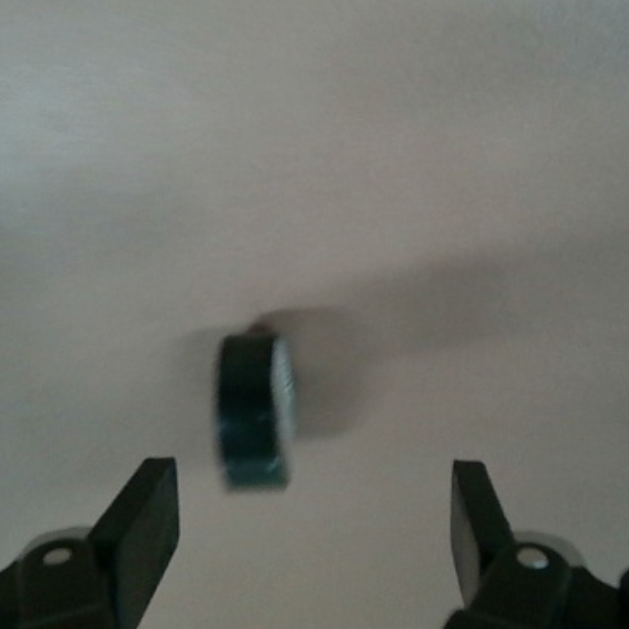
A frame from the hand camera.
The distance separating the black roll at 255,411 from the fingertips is 0.045 m.
